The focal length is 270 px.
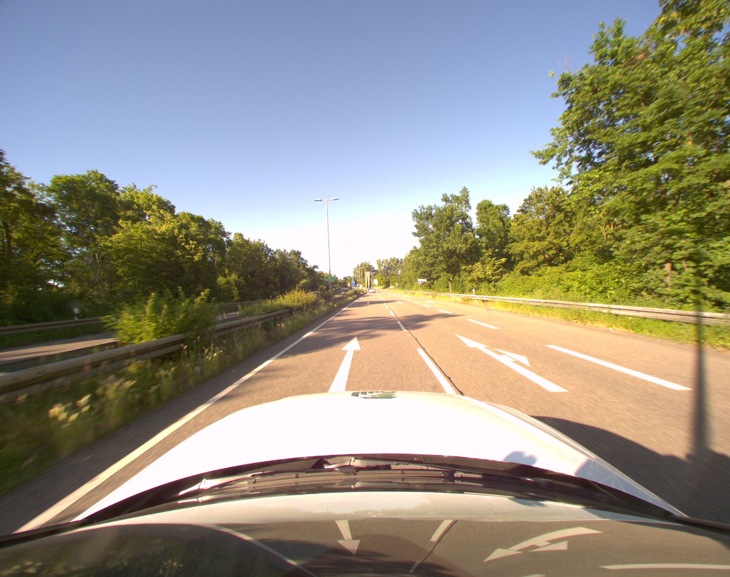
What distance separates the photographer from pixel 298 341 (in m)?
8.02

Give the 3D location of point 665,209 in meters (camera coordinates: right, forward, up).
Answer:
(9.43, 8.71, 2.44)

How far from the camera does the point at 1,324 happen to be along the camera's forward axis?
12.6m

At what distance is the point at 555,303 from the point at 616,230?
7.41 meters

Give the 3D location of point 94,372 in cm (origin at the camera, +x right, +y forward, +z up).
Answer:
(-366, 362, -112)

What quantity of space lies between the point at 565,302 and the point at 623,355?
689 cm

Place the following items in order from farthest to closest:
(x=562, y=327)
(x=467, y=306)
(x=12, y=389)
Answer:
(x=467, y=306) → (x=562, y=327) → (x=12, y=389)

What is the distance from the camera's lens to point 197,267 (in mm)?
26754

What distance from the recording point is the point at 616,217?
33.2ft

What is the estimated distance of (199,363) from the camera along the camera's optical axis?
5213 millimetres

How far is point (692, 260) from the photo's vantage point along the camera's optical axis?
864 centimetres

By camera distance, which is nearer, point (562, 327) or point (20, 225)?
point (562, 327)

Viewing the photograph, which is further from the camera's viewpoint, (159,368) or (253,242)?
(253,242)

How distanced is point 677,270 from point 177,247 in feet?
109

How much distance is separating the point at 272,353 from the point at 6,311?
17.1 meters

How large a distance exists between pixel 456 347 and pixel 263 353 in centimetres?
479

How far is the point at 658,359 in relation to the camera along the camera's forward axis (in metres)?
5.42

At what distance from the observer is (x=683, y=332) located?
6937 mm

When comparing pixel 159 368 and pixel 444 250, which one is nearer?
pixel 159 368

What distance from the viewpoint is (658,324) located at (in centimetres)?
779

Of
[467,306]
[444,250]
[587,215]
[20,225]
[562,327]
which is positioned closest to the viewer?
[562,327]

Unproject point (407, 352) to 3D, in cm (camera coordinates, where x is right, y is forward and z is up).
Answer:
(89, 655, -155)

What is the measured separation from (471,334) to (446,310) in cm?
923
